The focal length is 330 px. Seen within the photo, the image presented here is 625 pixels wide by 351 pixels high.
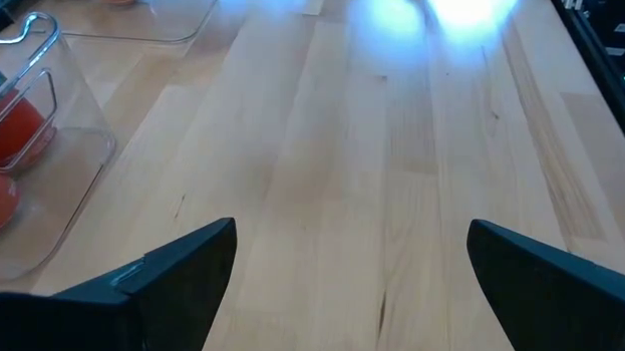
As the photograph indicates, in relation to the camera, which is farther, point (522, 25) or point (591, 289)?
point (522, 25)

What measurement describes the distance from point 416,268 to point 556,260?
0.165m

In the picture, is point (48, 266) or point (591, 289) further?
point (48, 266)

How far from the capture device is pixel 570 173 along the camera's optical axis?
0.925ft

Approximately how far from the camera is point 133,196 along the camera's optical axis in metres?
0.261

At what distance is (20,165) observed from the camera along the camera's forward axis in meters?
0.268

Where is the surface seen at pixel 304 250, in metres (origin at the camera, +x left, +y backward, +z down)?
(0.006, -0.237, 0.055)

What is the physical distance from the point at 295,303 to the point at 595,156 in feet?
0.982

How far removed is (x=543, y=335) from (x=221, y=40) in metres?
0.406

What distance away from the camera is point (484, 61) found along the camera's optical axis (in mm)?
373

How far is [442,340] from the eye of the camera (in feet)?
0.667

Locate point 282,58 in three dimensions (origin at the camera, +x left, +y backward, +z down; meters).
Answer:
(0.034, -0.370, -0.132)

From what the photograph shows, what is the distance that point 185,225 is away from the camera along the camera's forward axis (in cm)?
24.7

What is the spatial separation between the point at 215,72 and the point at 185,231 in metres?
0.189

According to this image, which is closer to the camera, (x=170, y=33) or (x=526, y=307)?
(x=526, y=307)

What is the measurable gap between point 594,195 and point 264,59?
34.1 cm

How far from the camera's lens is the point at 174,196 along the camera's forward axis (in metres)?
0.262

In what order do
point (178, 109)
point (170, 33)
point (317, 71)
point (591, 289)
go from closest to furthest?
point (591, 289) → point (178, 109) → point (317, 71) → point (170, 33)

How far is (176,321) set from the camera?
0.236ft

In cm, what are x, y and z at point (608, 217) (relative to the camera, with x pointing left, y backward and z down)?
(-23.8, -25.8, 3.4)

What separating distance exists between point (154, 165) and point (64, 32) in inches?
10.36

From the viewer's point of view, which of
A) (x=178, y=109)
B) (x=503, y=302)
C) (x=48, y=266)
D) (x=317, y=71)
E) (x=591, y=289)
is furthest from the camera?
(x=317, y=71)

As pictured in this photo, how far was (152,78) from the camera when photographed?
346mm
